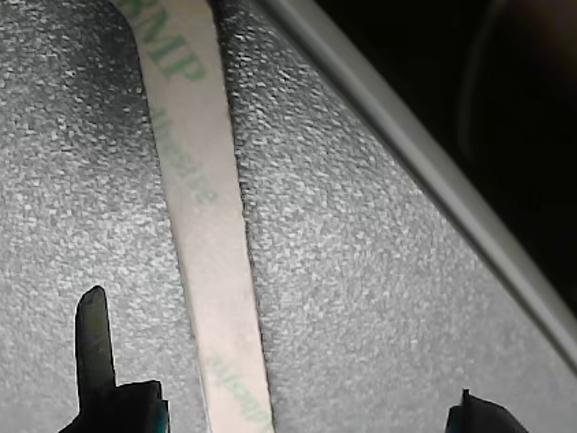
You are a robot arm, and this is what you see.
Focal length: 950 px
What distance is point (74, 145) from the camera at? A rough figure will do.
6 inches
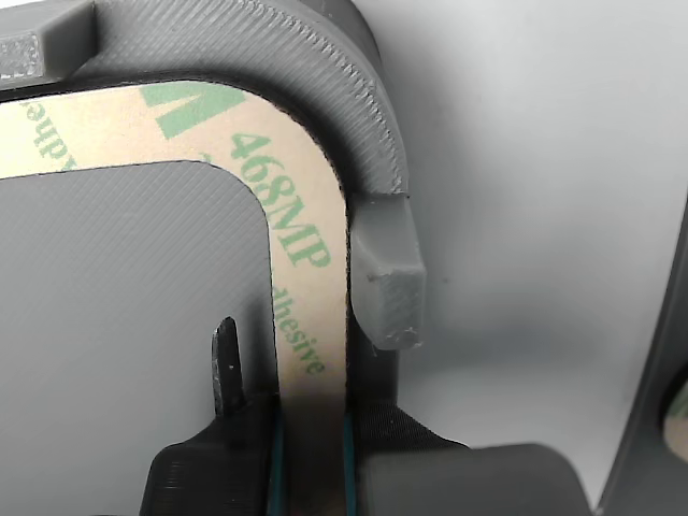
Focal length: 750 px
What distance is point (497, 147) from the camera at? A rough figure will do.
6 inches
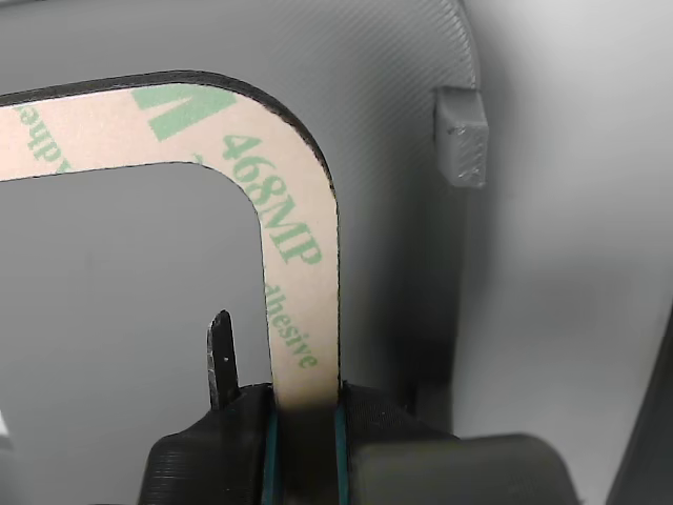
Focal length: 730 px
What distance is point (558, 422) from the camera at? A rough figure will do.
10 inches
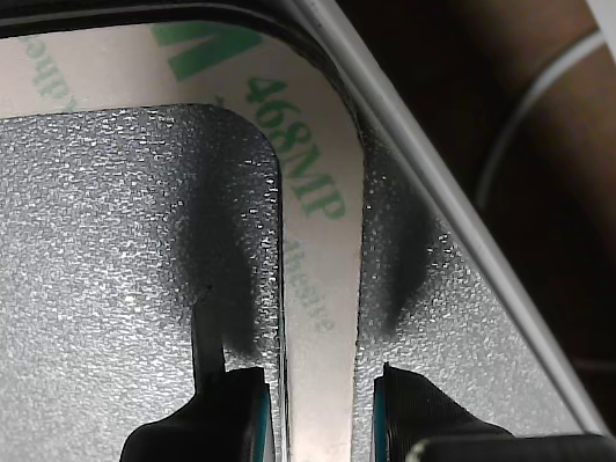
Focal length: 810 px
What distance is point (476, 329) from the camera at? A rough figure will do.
5 inches
